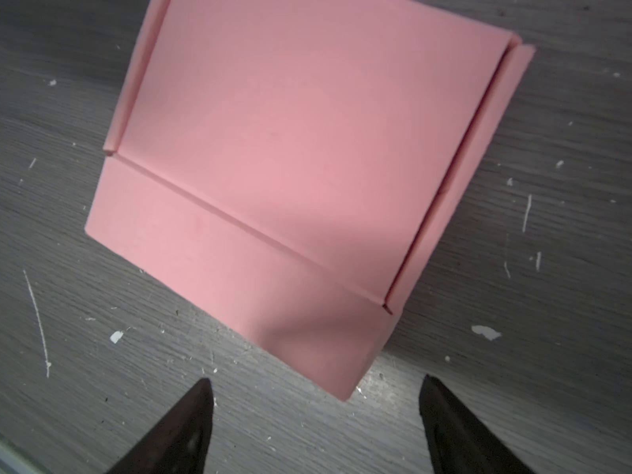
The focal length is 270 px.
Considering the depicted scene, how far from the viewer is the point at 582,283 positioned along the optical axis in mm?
120

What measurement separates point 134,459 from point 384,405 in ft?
0.386

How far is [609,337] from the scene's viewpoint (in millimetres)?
118

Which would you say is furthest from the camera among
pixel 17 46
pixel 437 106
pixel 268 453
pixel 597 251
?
pixel 17 46

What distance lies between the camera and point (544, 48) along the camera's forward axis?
12.3 cm

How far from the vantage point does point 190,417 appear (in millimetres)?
75

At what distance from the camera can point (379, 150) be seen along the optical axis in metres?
0.102

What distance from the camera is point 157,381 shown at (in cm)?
17.6

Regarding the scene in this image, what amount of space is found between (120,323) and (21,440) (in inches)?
5.39

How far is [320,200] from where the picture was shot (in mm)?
107

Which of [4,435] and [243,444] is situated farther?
[4,435]

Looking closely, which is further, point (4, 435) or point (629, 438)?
point (4, 435)

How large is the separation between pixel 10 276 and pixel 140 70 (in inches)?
8.02

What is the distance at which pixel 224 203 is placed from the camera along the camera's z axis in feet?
0.382

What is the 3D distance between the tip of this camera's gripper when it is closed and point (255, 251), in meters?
0.056

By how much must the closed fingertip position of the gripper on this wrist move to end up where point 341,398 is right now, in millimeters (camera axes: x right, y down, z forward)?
(10, 9, 11)

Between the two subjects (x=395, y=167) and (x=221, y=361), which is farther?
(x=221, y=361)

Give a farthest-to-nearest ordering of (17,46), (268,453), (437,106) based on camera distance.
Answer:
1. (17,46)
2. (268,453)
3. (437,106)

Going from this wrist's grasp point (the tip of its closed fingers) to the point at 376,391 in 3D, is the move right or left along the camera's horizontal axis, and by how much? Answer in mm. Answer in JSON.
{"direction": "right", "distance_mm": 33}

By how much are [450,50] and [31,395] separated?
1.109 ft

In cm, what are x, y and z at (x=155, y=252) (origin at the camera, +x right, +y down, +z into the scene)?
(-7.5, 0.7, 12.4)

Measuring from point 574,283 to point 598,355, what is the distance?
3.2 cm

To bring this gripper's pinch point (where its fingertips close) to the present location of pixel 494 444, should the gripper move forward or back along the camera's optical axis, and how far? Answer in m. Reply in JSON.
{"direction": "back", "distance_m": 0.031}

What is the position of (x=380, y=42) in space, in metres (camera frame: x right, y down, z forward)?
(0.025, -0.069, 0.101)

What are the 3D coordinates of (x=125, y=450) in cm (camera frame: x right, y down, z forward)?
(-13.1, 13.8, 18.2)

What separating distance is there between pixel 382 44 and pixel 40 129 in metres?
0.250

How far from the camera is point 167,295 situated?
0.173 m
